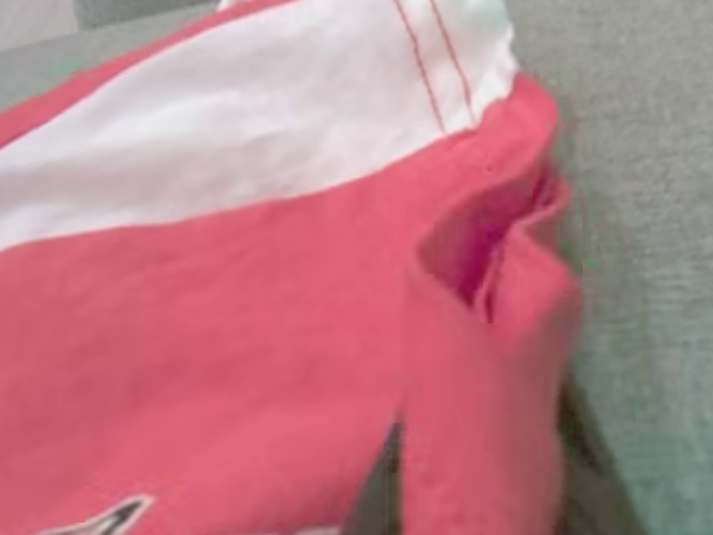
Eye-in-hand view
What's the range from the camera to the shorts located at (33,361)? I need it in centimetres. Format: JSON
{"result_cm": 12}
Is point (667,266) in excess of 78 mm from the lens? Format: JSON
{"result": true}
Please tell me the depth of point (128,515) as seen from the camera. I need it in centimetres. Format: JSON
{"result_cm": 9}
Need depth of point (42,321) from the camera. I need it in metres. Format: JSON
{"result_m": 0.12}
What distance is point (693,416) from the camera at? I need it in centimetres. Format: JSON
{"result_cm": 9}
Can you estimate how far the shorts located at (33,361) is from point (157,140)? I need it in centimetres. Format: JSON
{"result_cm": 4}
